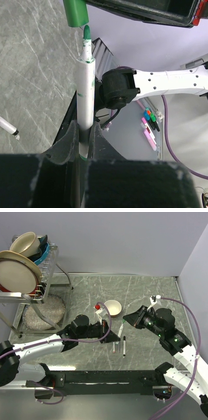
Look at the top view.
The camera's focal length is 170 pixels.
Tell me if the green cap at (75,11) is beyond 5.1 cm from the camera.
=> Yes
